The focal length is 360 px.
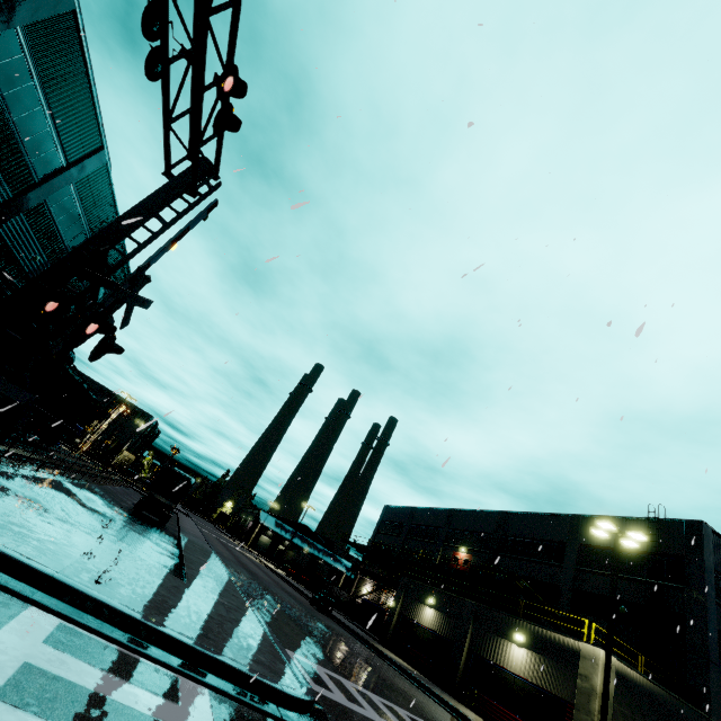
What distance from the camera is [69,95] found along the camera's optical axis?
1708 cm

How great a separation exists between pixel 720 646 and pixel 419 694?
688 inches

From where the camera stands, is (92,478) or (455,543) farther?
(455,543)

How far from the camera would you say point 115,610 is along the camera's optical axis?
5.72 meters

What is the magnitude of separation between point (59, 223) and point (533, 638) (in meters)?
35.8

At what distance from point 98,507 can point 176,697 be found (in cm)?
1809

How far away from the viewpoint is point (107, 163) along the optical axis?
2164cm

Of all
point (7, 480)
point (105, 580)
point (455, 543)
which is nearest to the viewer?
point (105, 580)

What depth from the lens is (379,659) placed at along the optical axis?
68.6 ft

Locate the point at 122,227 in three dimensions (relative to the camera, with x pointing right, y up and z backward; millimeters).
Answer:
(-5546, 3107, -8391)

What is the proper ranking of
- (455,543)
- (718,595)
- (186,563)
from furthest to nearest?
(455,543) > (718,595) > (186,563)

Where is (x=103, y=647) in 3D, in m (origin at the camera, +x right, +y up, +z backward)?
(-3.61, -4.02, -5.06)

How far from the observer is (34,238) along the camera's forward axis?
20.7m

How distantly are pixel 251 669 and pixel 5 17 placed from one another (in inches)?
860

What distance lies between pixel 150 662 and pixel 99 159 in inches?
1000

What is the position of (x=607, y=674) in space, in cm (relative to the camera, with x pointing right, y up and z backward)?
(1022, -1297, -1491)

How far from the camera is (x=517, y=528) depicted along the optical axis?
33969mm

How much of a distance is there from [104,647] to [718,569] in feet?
105

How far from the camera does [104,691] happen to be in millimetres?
4137

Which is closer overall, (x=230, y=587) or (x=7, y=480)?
(x=7, y=480)

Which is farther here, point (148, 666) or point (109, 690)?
point (148, 666)

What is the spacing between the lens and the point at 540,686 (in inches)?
687

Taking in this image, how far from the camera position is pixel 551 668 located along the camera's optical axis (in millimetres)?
17500
